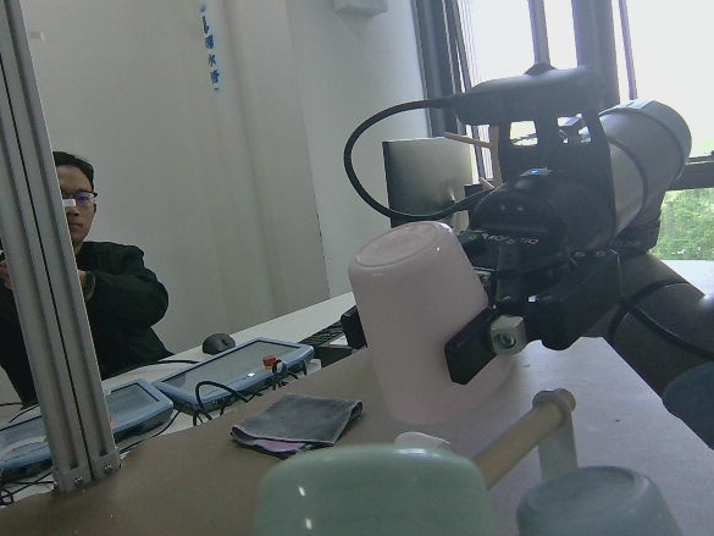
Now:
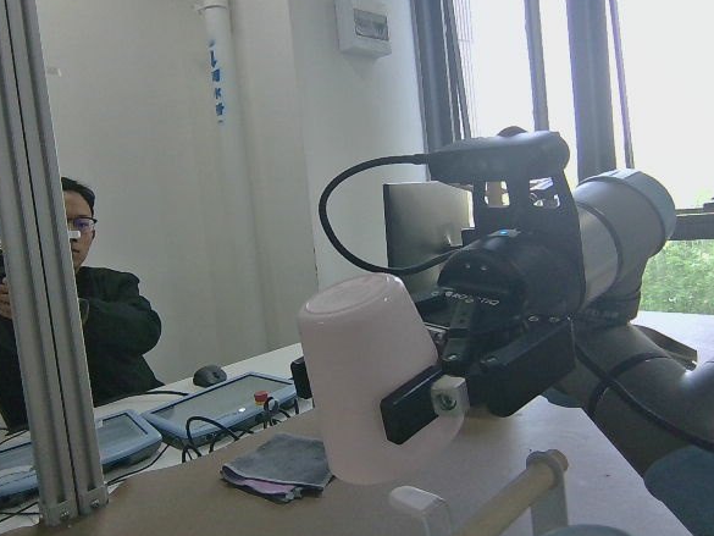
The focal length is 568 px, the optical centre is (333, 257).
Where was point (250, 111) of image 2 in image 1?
[246, 77]
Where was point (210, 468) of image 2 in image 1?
[220, 430]
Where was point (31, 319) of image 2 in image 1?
[30, 288]
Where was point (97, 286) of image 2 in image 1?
[101, 259]
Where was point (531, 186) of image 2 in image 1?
moved
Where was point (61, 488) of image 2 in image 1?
[73, 455]
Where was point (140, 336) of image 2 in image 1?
[148, 307]
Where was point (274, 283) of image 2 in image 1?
[278, 251]
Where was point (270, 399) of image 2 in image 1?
[278, 363]
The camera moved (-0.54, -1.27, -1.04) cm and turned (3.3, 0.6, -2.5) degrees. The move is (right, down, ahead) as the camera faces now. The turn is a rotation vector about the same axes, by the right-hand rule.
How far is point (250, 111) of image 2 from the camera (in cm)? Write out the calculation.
Match in image 1: (246, 77)
Lens distortion: small
Without the rotation = (246, 77) rotated by (-3.3, -0.6, 2.5) degrees = (249, 108)
Shift in y = 108 - 111 = -3 px, too small to triangulate
Depth: about 274.1 cm
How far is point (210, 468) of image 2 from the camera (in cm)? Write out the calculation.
Match in image 1: (220, 430)
Lens distortion: small
Without the rotation = (220, 430) rotated by (-3.3, -0.6, 2.5) degrees = (203, 461)
Shift in x = 203 - 210 = -7 px, too small to triangulate
Depth: about 72.5 cm
